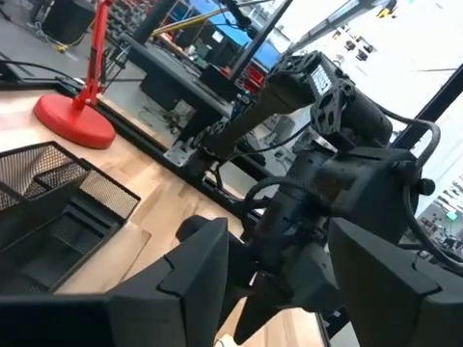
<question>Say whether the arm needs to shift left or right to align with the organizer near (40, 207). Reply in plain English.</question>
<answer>Left, as far as I can tell.</answer>
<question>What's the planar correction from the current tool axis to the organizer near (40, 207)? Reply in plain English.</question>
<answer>The gripper should go 22.7 centimeters to the left and 8.2 centimeters down.</answer>
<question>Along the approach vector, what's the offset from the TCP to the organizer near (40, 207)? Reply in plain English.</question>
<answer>Close to 18.9 centimeters.</answer>
